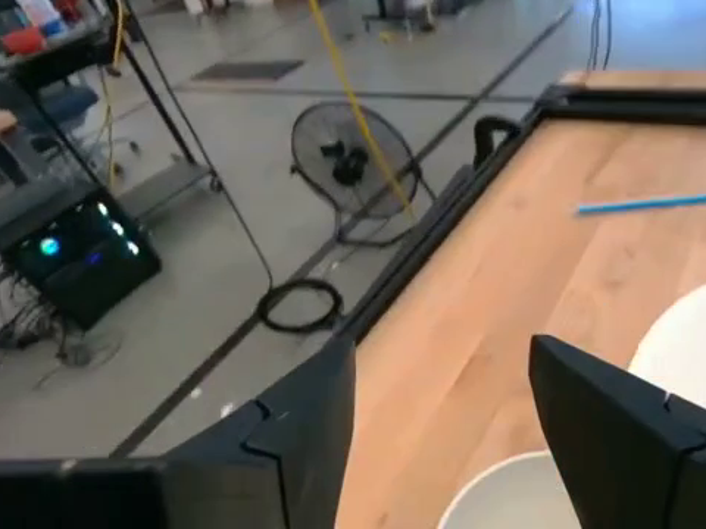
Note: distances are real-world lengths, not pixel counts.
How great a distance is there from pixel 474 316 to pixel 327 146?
4.859ft

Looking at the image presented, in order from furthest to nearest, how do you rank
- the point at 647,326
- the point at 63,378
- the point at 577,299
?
1. the point at 63,378
2. the point at 577,299
3. the point at 647,326

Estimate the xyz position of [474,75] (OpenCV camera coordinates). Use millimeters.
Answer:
(794, -1232, 3050)

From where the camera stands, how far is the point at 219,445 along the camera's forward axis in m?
0.06

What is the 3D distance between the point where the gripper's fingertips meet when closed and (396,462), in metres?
0.30

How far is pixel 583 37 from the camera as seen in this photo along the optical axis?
118.91 inches

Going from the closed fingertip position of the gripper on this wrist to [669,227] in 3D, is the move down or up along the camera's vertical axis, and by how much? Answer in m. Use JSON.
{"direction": "up", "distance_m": 0.060}

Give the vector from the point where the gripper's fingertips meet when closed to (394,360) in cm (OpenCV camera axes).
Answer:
(2.1, 7.2, 34.8)

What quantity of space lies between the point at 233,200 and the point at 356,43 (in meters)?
2.41

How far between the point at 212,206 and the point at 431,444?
8.343 ft

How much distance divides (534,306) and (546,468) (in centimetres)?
20.4

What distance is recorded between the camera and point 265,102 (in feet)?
12.56

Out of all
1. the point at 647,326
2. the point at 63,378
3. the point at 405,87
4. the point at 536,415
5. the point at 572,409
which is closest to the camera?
the point at 572,409

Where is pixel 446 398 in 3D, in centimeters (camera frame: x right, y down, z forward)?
(8.2, 11.7, 40.8)

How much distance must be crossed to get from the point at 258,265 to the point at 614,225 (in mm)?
1787

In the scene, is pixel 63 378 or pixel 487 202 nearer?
pixel 487 202

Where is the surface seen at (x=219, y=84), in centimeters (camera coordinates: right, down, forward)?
(-121.9, -166.7, 453.6)

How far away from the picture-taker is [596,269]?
463 millimetres

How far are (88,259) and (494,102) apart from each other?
224.1 cm

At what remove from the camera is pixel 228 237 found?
7.895 feet

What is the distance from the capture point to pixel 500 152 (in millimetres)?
657

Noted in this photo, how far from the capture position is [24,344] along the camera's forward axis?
2.21 m

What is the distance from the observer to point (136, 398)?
5.702ft

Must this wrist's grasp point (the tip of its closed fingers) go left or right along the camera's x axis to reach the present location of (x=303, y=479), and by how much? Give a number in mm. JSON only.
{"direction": "left", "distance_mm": 27}

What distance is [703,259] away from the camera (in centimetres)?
43.1

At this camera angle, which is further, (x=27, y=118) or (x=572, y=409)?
(x=27, y=118)

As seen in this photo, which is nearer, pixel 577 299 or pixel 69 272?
pixel 577 299
